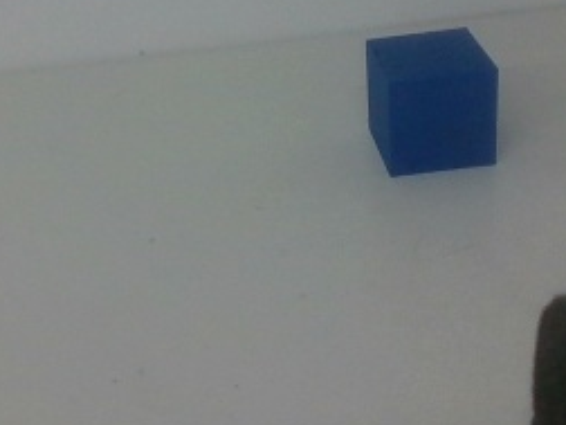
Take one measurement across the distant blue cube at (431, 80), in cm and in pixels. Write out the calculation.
Real span ≈ 7.0 cm
Opposite edges: (425, 32), (442, 170)
Span in the image = √((442 − 425)² + (170 − 32)²) = 139 px
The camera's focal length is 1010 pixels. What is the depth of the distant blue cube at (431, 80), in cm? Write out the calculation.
Distance = focal length × real span ÷ span in the image = 1010 × 7.0 ÷ 139 = 50.9 cm
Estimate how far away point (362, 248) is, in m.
0.445
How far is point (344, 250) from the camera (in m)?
0.445
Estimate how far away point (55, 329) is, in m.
0.420
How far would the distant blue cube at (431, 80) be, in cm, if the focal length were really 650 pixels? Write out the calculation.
Distance = focal length × real span ÷ span in the image = 650 × 7.0 ÷ 139 = 32.7 cm
